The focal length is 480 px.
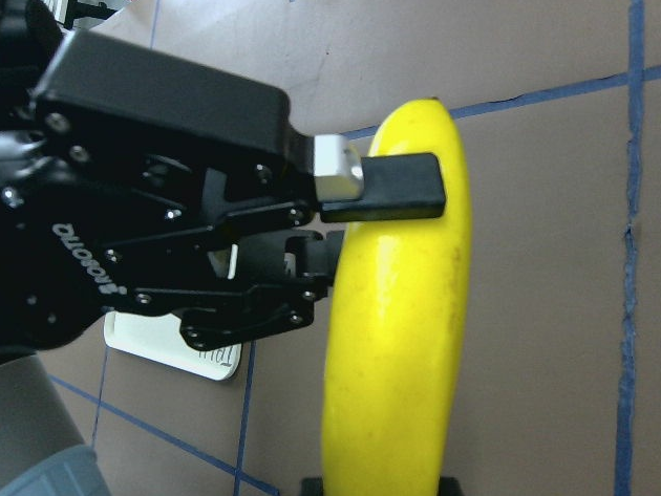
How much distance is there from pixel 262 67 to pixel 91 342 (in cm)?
60.2

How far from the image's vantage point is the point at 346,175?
0.471 feet

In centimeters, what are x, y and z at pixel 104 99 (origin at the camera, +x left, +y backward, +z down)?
(5.8, -12.5, -3.9)

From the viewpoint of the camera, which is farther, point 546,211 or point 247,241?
point 546,211

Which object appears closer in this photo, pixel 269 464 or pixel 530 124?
pixel 530 124

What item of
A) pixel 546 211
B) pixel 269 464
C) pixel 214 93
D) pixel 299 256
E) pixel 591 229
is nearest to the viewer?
pixel 214 93

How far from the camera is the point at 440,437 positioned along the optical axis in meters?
0.137

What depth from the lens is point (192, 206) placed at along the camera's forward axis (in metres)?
0.155

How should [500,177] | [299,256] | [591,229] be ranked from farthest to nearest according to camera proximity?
[500,177] → [591,229] → [299,256]

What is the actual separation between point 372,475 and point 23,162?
13.8 centimetres

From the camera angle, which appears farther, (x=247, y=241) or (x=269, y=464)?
(x=269, y=464)

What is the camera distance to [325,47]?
58.4cm

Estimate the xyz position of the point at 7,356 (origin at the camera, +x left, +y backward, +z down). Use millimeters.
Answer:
(163, -246, 55)

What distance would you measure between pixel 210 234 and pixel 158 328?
25.36 inches

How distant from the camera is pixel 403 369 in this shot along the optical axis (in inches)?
5.38

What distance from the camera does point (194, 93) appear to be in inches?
5.34

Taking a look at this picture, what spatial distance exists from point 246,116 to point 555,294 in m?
0.309

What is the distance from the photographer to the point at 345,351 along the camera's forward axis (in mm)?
145

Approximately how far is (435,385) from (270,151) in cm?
8.1

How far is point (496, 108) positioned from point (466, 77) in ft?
0.160

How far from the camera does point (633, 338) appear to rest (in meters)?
0.328

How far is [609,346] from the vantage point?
0.337 metres

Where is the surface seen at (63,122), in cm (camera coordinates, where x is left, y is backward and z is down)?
(7.0, -12.7, -3.3)
